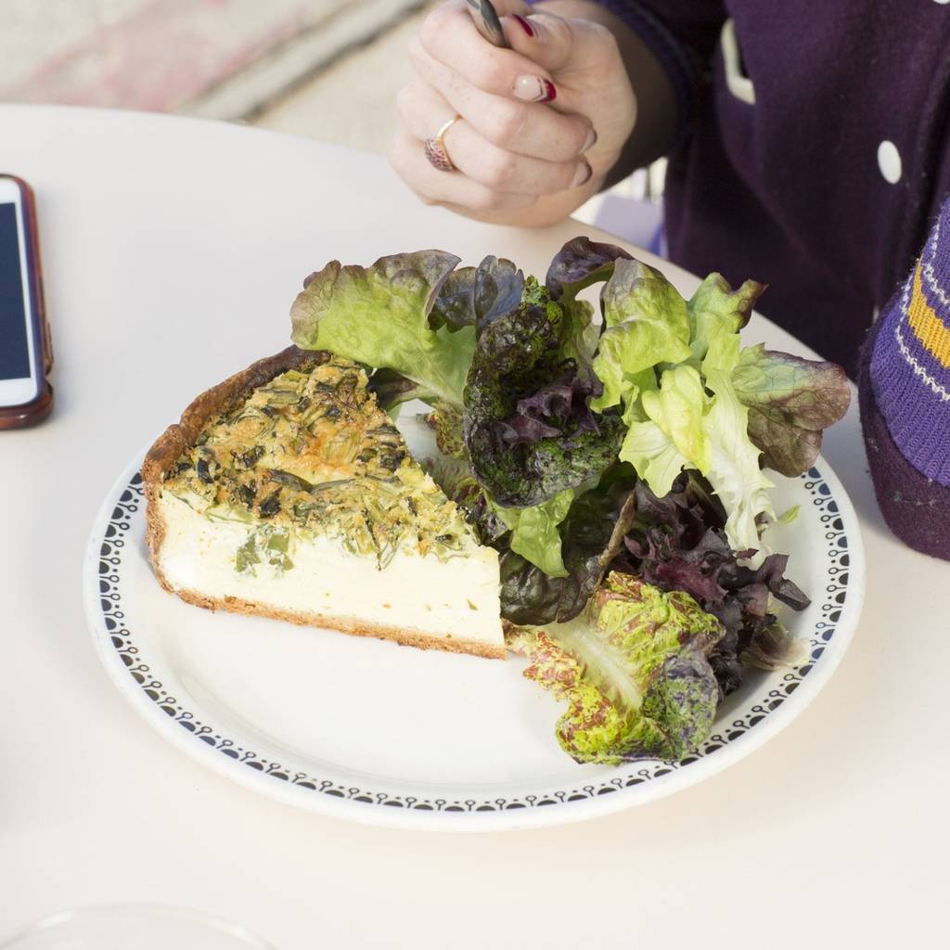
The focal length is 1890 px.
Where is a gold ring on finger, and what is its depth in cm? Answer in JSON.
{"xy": [440, 148], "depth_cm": 73.4}
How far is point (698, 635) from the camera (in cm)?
55.9
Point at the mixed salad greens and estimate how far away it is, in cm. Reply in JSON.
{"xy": [599, 466], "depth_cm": 58.6}
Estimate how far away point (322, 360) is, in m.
0.648
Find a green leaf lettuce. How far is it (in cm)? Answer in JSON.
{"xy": [628, 673], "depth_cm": 57.2}
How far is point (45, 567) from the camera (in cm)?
63.3
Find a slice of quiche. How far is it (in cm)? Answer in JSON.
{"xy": [314, 512], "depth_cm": 61.6}
